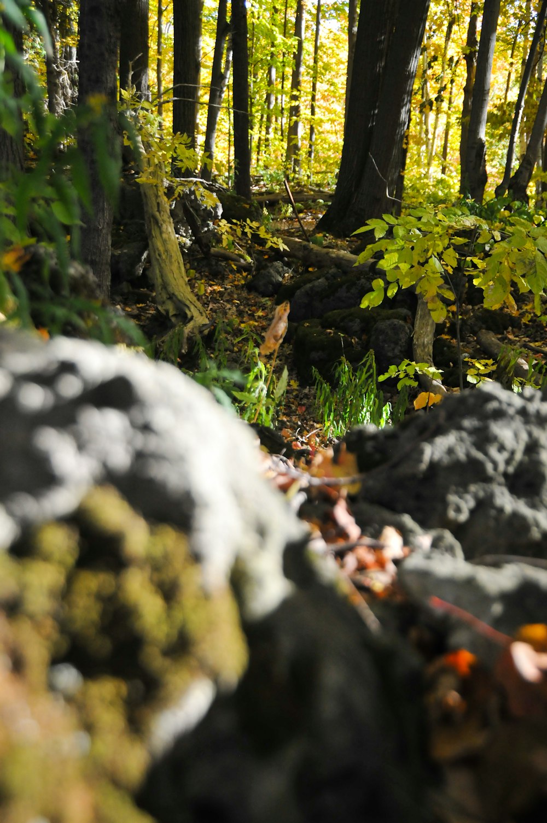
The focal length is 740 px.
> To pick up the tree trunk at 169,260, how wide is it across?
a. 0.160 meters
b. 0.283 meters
a
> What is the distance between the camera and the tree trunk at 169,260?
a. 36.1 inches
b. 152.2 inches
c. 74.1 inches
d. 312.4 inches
b
